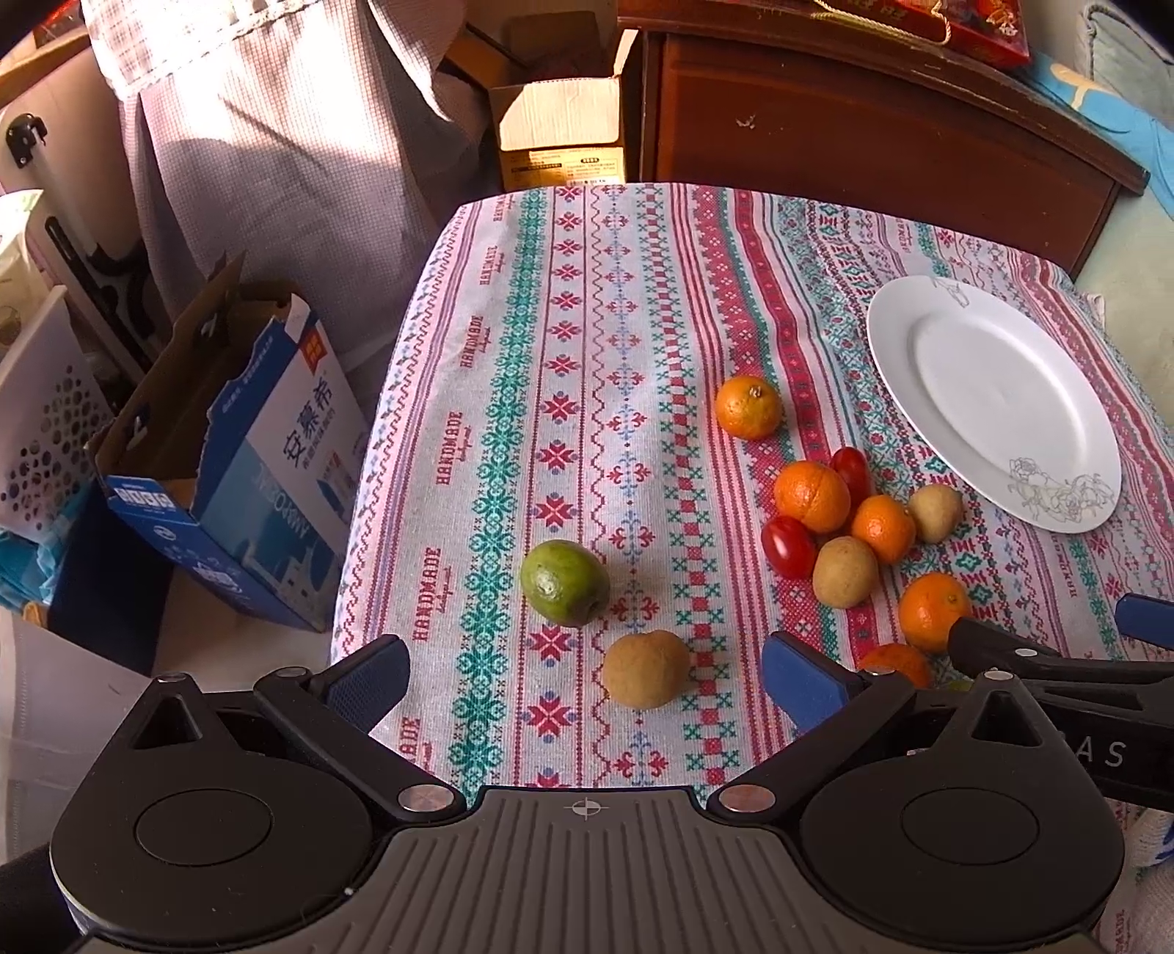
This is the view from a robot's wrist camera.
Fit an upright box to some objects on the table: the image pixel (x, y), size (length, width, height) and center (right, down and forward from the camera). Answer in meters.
1. brown round fruit: [649, 670], [0.029, 0.024, 0.024], [0.020, 0.067, 0.177] m
2. green round fruit: [563, 582], [0.030, 0.026, 0.026], [-0.008, 0.041, 0.194] m
3. brown round fruit: [845, 574], [0.026, 0.024, 0.022], [0.101, 0.039, 0.198] m
4. brown round fruit: [936, 510], [0.024, 0.022, 0.022], [0.157, 0.017, 0.213] m

